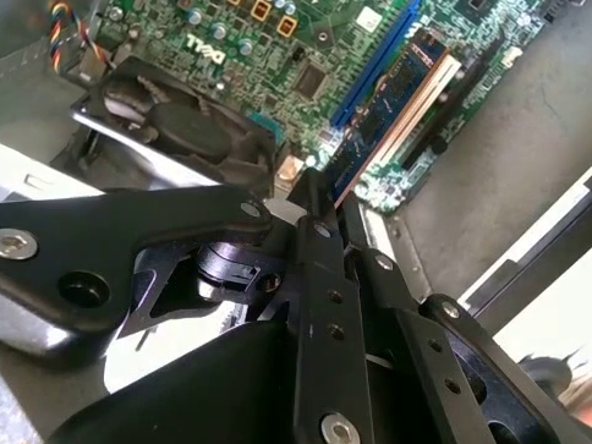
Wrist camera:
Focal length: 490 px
Quick one: depth of the surface at (433, 256)?
A. 0.318 m
B. 0.224 m
C. 0.452 m
A. 0.318 m
What's the camera's distance to the surface at (180, 133)?
A. 0.229 m
B. 0.131 m
A. 0.229 m
For the surface at (147, 311) and the surface at (404, 40), whose distance to the camera is larger?
A. the surface at (404, 40)
B. the surface at (147, 311)
A. the surface at (404, 40)
